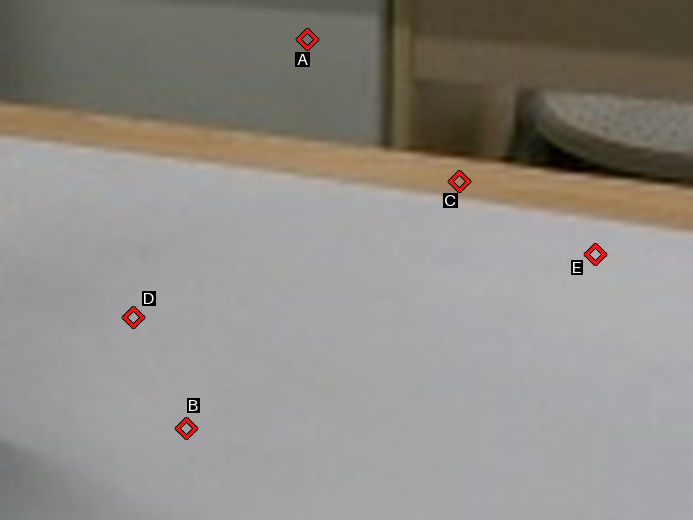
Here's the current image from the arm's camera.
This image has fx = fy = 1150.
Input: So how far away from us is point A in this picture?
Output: Approx. 164.5 cm
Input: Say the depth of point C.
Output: Approx. 57.4 cm
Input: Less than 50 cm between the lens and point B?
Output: Yes
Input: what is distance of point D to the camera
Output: Approx. 40.4 cm
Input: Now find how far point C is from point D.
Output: Approx. 22.0 cm
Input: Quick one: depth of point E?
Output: Approx. 44.9 cm
